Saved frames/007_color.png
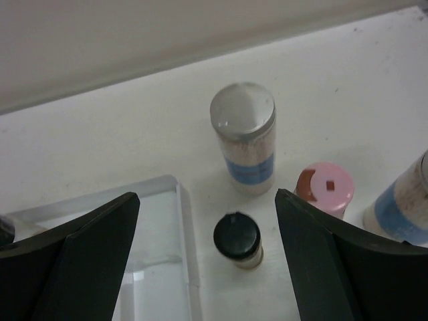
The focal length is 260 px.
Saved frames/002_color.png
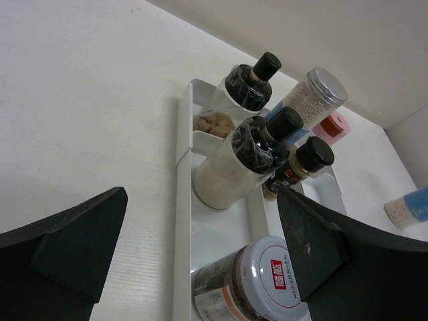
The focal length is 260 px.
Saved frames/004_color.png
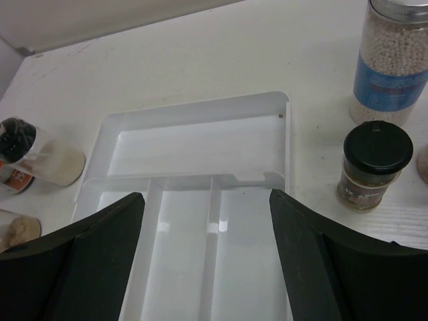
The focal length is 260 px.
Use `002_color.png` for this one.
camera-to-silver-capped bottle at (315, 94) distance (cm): 31.5
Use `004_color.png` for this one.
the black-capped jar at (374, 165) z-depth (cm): 17.1
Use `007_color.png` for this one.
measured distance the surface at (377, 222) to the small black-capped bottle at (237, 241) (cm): 15.4
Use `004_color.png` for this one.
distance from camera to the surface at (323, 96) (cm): 32.3
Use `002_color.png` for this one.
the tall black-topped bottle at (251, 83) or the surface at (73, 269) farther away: tall black-topped bottle at (251, 83)
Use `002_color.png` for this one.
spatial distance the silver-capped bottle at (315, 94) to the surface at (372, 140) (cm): 52.1
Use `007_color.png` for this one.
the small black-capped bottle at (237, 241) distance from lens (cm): 22.3
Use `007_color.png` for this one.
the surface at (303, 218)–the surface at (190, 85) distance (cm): 40.2
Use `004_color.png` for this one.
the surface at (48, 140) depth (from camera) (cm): 36.0
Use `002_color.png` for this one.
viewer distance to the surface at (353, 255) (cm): 7.1
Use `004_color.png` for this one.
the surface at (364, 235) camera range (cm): 8.3
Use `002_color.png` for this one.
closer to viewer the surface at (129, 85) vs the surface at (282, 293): surface at (282, 293)
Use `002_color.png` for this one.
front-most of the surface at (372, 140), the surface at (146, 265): surface at (146, 265)
